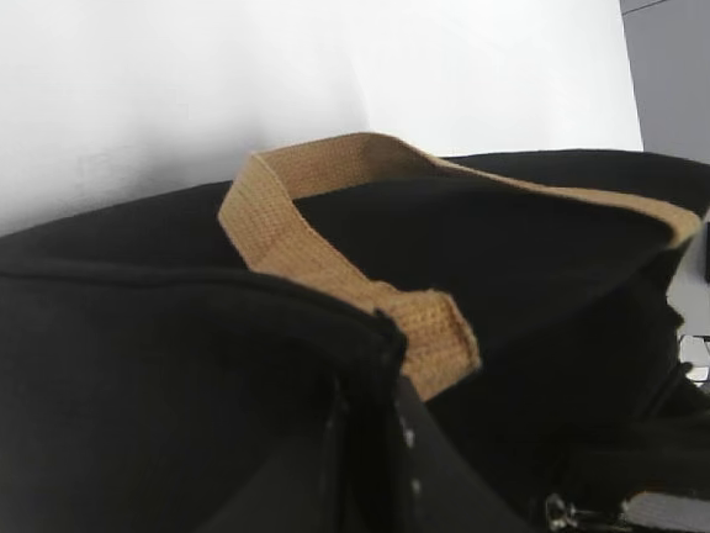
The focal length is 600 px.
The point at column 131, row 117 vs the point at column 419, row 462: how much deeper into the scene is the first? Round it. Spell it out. Six inches.
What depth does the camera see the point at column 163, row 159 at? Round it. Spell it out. Nine inches.
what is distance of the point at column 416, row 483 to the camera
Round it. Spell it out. Three inches.
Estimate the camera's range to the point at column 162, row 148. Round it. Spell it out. Nine inches.
